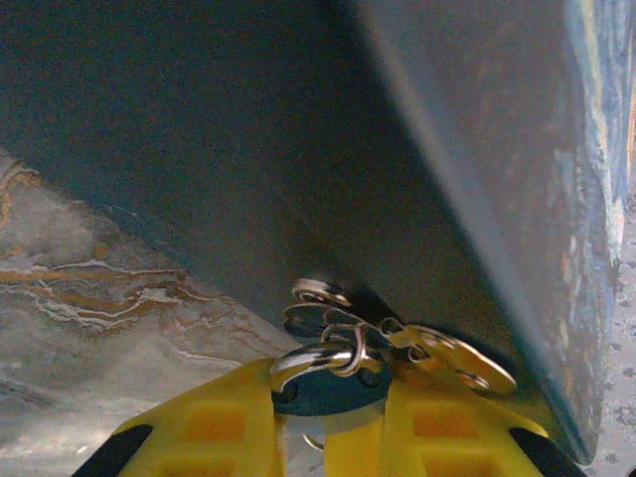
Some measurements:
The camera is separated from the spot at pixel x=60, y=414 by 9.0cm.
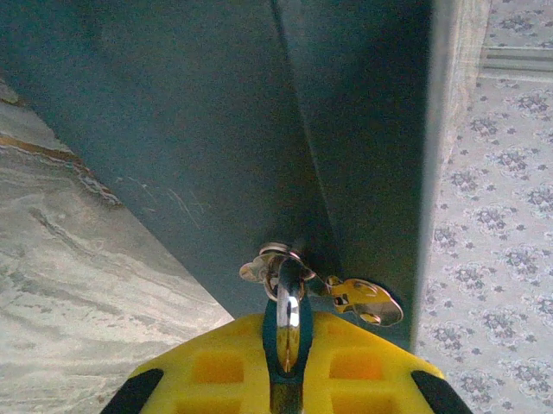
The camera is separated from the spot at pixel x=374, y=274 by 8.0cm.
